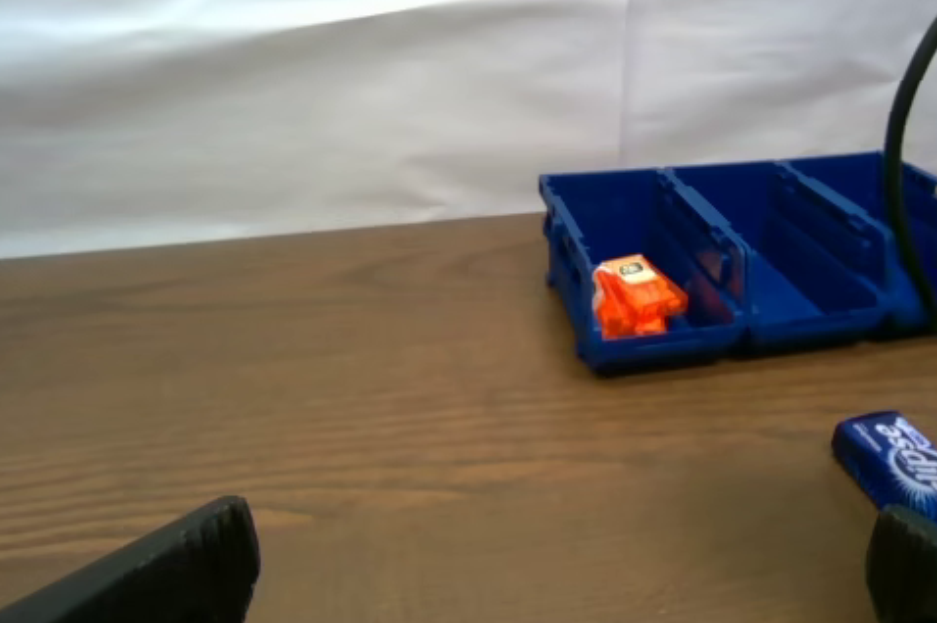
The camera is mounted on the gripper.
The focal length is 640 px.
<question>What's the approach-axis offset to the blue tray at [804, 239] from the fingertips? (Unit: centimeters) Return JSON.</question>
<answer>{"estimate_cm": 39.3}</answer>
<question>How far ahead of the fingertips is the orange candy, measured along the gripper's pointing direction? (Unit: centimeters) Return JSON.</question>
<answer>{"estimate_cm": 30.1}</answer>
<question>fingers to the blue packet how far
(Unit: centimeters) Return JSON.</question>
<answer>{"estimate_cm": 26.9}</answer>
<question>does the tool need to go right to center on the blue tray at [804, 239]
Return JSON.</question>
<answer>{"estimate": true}</answer>
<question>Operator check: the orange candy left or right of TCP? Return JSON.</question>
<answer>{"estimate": "right"}</answer>
